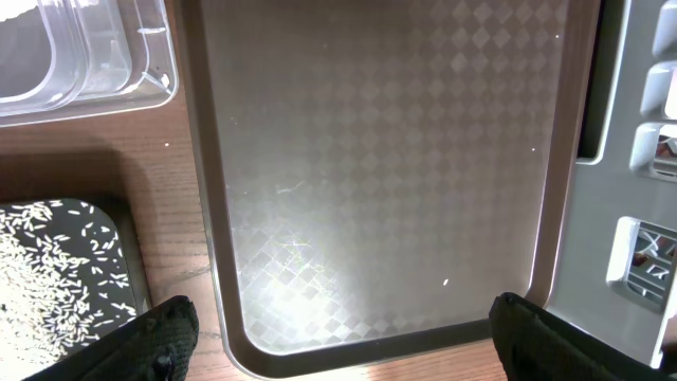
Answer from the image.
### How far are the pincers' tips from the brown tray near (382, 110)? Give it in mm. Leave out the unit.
189

